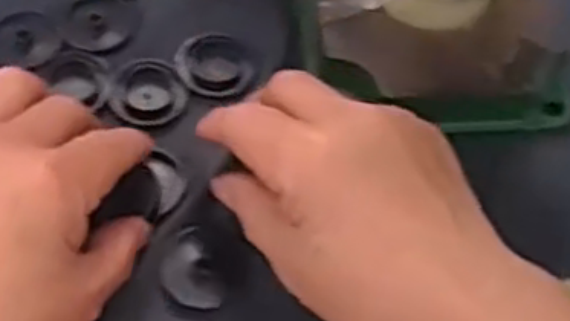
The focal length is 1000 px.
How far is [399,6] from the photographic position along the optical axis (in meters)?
0.445

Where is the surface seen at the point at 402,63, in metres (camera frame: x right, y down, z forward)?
(0.050, -0.042, 0.434)

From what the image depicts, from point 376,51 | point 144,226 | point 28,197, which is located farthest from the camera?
point 376,51

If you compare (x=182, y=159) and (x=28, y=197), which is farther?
(x=182, y=159)

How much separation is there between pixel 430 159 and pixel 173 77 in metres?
0.144

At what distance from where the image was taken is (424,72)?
43.4 cm

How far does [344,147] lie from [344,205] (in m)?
0.019

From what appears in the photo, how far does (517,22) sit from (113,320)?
0.218 meters

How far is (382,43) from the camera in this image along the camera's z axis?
438mm

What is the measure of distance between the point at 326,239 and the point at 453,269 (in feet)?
0.137

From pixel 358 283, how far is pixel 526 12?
7.15 inches

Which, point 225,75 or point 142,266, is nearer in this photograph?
point 142,266

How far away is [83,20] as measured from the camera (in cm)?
46.2

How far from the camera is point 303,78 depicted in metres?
0.378

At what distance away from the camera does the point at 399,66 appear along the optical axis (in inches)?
17.05

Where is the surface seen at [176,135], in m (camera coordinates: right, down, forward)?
(-0.048, -0.011, 0.438)

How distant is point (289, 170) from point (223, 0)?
0.532 ft

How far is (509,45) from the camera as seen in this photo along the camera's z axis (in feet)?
1.453

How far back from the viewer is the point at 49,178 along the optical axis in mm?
336

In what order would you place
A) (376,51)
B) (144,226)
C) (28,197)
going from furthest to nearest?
(376,51) > (144,226) > (28,197)

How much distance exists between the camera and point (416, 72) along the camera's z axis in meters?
0.434

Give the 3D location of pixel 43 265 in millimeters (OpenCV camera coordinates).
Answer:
(-81, 35, 335)

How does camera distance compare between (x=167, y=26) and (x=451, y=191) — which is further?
(x=167, y=26)
